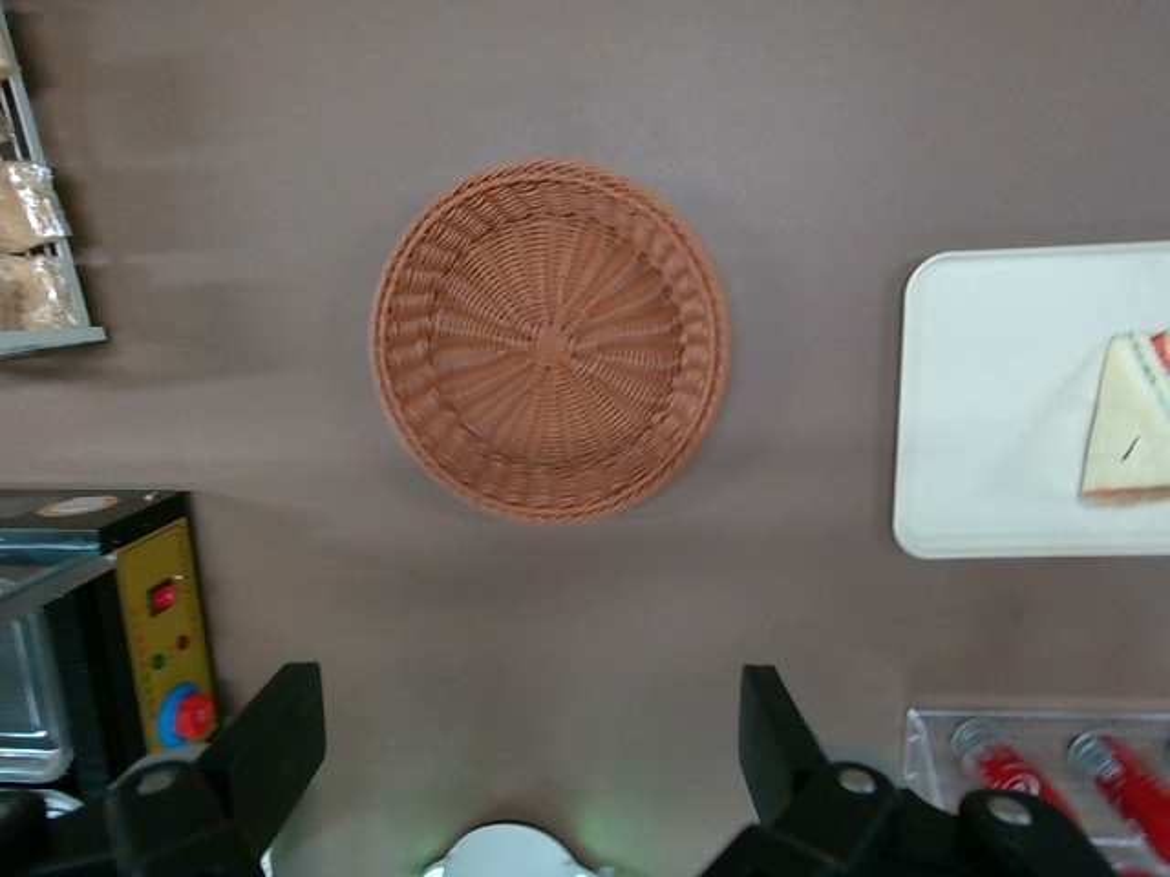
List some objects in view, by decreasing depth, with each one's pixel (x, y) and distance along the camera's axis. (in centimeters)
1. red soda can: [982, 746]; 64.8 cm
2. red soda can: [1132, 788]; 62.5 cm
3. brown wicker basket: [551, 338]; 61.3 cm
4. plastic-wrapped bread: [35, 293]; 60.4 cm
5. white rectangular tray: [1004, 349]; 59.6 cm
6. black yellow toaster oven: [106, 660]; 58.7 cm

